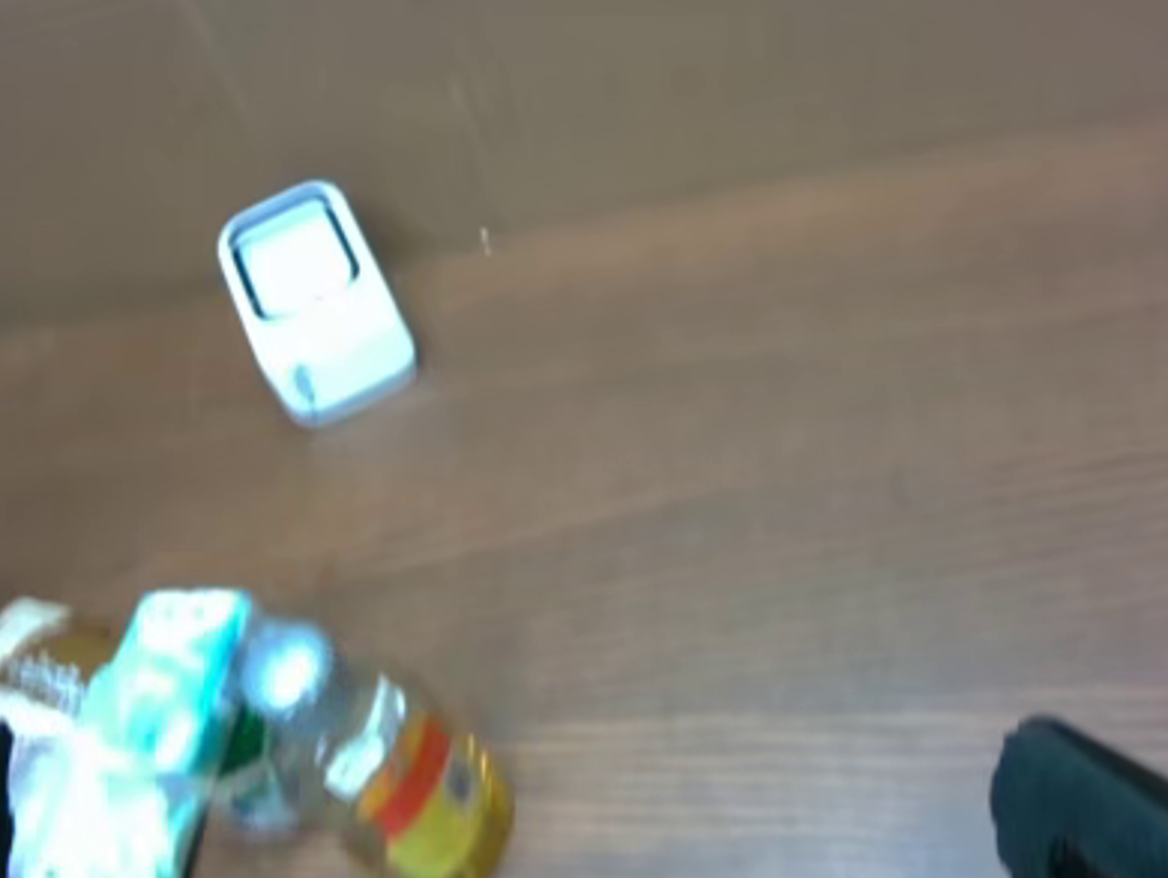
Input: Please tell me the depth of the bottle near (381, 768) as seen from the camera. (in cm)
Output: About 32.3cm.
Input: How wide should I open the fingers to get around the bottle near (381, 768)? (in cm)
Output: Probably around 5.1cm.
